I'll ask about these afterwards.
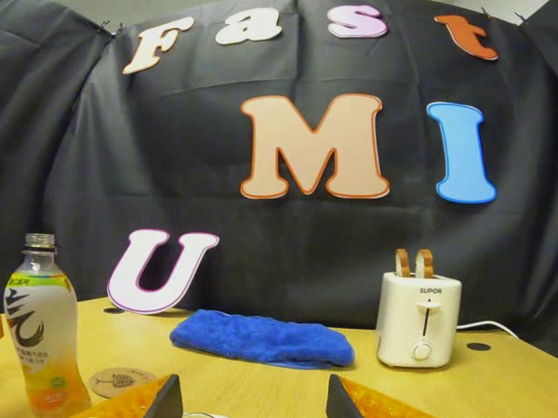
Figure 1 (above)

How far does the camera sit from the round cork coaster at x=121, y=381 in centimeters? 29.4cm
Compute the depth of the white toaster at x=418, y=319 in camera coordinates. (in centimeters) 39.3cm
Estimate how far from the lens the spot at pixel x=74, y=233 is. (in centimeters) 90.8cm
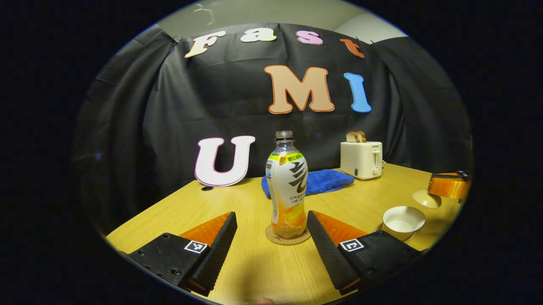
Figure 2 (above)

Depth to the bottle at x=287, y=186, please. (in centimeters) 17.6cm
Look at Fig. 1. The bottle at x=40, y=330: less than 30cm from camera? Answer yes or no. yes
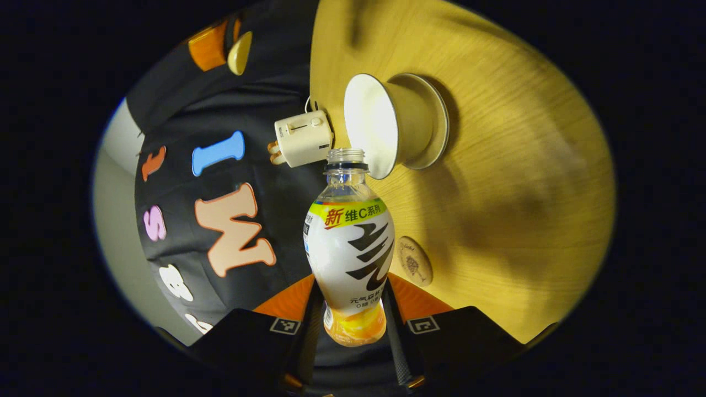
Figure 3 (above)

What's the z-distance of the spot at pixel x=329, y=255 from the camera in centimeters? 8.8cm
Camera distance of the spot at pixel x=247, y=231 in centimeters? 63.1cm
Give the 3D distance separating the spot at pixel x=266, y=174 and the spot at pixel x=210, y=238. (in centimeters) 43.1cm
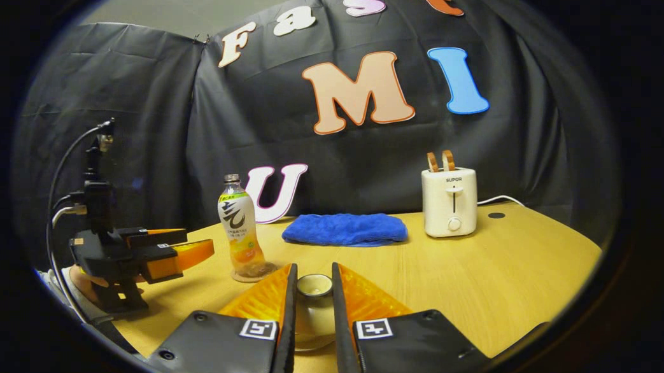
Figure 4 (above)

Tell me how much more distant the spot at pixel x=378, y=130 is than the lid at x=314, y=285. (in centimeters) 55.4cm
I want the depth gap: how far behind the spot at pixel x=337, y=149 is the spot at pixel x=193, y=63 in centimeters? 17.1cm
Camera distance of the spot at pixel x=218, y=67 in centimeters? 91.4cm
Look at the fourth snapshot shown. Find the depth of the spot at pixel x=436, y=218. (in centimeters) 41.8cm
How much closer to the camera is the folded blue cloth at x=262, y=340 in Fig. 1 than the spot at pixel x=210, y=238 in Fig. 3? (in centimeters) 10.9cm
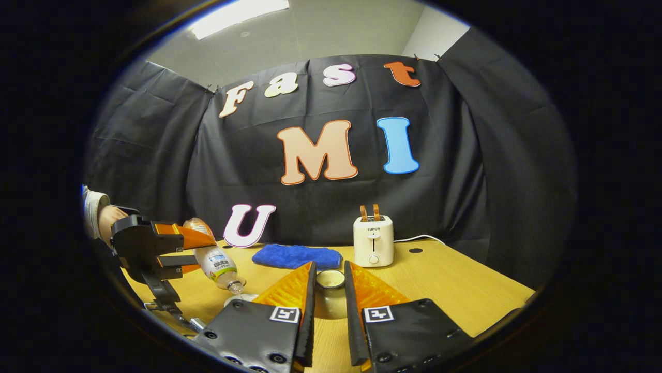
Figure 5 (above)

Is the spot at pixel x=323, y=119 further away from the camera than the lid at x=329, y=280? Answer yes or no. yes
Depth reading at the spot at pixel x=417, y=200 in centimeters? 64.6cm
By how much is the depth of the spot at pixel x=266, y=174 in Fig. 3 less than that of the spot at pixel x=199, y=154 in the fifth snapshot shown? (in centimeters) 23.3cm
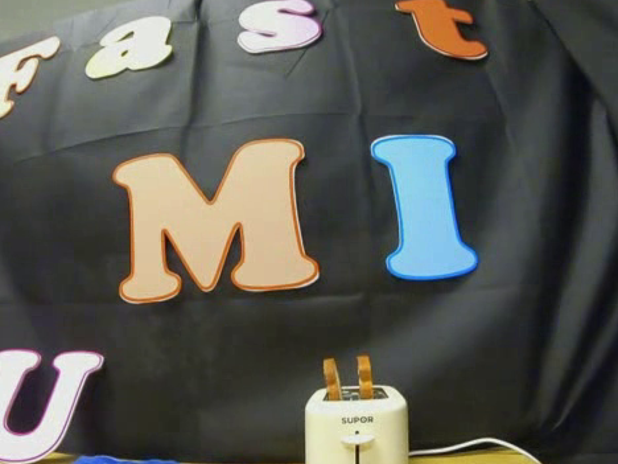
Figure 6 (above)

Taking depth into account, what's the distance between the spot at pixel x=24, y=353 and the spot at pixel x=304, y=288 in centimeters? 62.0cm
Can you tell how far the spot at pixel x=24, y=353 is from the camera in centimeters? 72.5cm
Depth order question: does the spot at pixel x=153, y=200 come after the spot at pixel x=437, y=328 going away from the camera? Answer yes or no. yes
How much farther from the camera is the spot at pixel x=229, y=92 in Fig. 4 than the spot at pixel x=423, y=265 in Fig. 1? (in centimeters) 38.7cm
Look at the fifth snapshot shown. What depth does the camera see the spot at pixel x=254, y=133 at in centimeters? 85.9cm
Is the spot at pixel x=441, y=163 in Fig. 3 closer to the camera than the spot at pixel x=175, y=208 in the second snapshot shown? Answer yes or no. yes
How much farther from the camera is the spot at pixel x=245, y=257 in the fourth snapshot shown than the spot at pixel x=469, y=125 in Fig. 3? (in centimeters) 23.1cm
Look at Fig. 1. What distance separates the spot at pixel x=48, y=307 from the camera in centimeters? 15.9cm
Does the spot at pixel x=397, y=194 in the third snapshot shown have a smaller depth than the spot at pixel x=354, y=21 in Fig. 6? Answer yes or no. yes
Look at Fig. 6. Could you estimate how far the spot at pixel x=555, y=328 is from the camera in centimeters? 63.6cm
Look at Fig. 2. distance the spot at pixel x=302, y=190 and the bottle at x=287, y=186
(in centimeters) 2.7cm
